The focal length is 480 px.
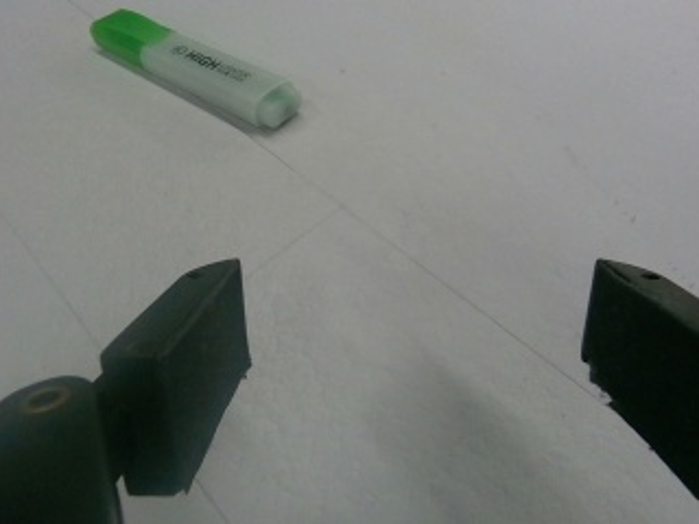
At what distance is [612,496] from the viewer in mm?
120

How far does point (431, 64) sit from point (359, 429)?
17.9 centimetres

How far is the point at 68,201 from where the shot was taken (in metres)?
0.186

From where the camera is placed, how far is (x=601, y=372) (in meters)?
0.090

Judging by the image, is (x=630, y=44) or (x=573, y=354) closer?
(x=573, y=354)

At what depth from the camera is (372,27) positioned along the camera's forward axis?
0.253 metres

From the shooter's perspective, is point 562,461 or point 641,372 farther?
point 562,461

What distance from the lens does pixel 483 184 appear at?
7.24 inches

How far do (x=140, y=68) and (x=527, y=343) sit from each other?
0.714 ft

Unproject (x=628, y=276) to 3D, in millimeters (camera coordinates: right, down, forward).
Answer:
(52, 3, 85)

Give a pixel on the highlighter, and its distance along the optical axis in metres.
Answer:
(197,68), 0.211 metres

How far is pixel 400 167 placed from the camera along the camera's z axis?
0.191 meters

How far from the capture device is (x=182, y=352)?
0.071 meters

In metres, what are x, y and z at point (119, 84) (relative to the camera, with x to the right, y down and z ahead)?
(-0.109, -0.085, 0.230)

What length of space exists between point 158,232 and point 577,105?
7.36 inches

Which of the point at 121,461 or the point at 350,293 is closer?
the point at 121,461

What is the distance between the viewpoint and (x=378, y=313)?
0.153 meters

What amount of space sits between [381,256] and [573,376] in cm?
7.2
